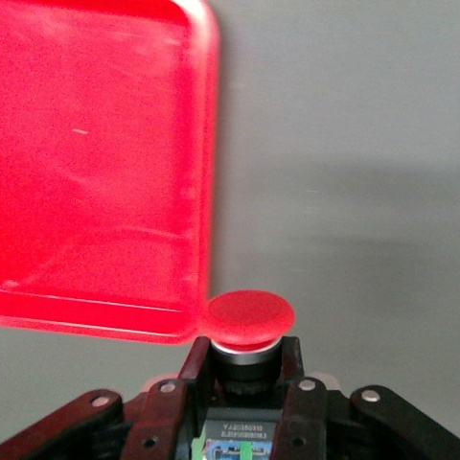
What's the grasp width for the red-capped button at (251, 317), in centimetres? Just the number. 3.7
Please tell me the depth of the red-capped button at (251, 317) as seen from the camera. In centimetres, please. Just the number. 14.5
